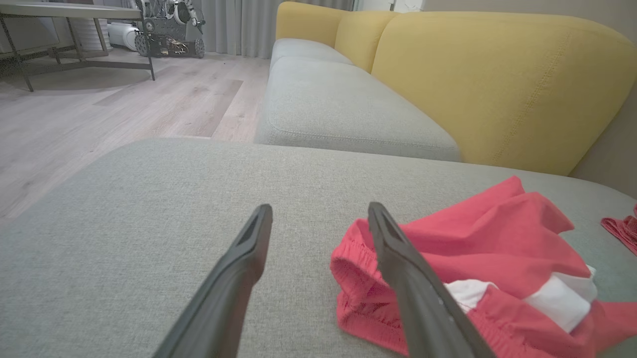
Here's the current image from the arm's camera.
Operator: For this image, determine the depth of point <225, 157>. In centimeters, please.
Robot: around 36.5 cm
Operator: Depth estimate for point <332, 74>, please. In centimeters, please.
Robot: around 103.9 cm
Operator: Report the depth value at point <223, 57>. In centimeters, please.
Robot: around 295.1 cm
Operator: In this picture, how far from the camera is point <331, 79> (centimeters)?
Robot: around 94.8 cm
